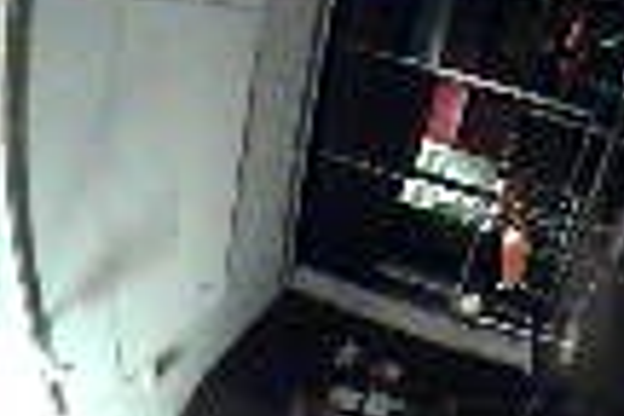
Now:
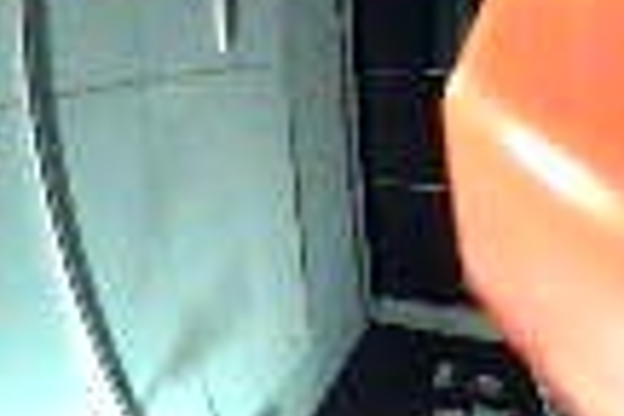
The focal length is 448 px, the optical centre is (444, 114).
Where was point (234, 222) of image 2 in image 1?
[177, 156]
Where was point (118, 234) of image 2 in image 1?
[62, 141]
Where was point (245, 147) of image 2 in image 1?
[205, 84]
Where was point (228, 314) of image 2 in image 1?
[150, 247]
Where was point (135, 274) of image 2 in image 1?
[69, 185]
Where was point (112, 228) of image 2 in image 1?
[58, 134]
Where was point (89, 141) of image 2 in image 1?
[57, 40]
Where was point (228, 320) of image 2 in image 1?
[149, 253]
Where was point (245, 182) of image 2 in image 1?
[197, 119]
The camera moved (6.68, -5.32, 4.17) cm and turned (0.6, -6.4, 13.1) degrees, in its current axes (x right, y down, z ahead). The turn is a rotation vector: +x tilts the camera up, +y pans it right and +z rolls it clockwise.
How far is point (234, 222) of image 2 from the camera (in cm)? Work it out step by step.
In image 1: (177, 156)
Lens distortion: too large to triangulate
Estimated depth ≈ 251.9 cm
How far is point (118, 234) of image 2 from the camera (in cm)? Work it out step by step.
In image 1: (62, 141)
Lens distortion: too large to triangulate
Estimated depth ≈ 173.9 cm
